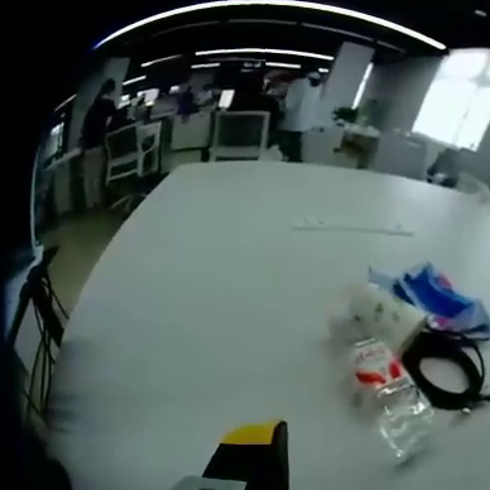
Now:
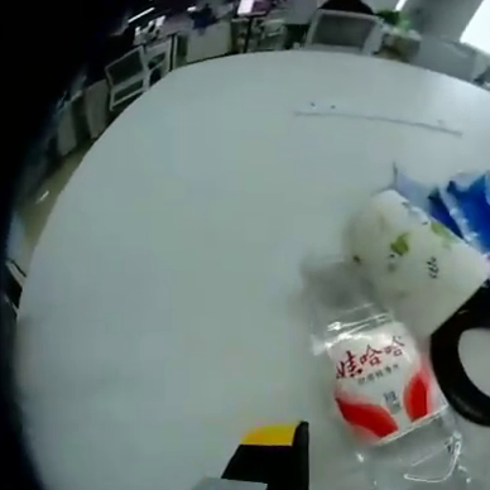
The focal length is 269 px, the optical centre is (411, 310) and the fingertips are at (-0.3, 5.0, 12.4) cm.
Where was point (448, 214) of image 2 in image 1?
[405, 293]
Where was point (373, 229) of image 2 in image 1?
[364, 301]
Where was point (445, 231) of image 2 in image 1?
[401, 300]
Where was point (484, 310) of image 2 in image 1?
[433, 347]
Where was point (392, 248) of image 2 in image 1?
[375, 310]
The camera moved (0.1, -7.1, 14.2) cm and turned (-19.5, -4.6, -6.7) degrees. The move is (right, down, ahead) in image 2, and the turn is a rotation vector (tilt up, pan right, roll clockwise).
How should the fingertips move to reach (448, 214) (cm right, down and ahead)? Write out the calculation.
In image 1: (405, 293)
Lens distortion: too large to triangulate
Depth by eye ≈ 24.5 cm
Right of the camera ≈ 3.6 cm
Down from the camera ≈ -9.2 cm
From the fingertips = (right, down, depth) - fingertips = (3.6, -9.2, 24.5) - (-0.3, 5.0, 12.4) = (3.9, -14.2, 12.1) cm
Is that point where the fingertips would close? no
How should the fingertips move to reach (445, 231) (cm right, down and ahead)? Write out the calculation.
In image 1: (401, 300)
Lens distortion: small
Corrected for the turn = (401, 300) rotated by (19.5, 4.6, 6.7) degrees = (430, 204)
Shift in y = 204 - 231 = -27 px
Pixels from centre = 204 - 310 = -106 px
Depth = (focal length · move down - pixels from centre · move ahead) / shift = (269 · (-7.1) - (-106) · 14.2) / (-27) = (-1909.9 - (-1505.2)) / (-27) = -404.7 / (-27) = 15.0 cm
Right of the camera ≈ 1.9 cm
Down from the camera ≈ -4.6 cm
From the fingertips = (right, down, depth) - fingertips = (1.9, -4.6, 15.0) - (-0.3, 5.0, 12.4) = (2.2, -9.6, 2.6) cm
Is that point where the fingertips would close? no
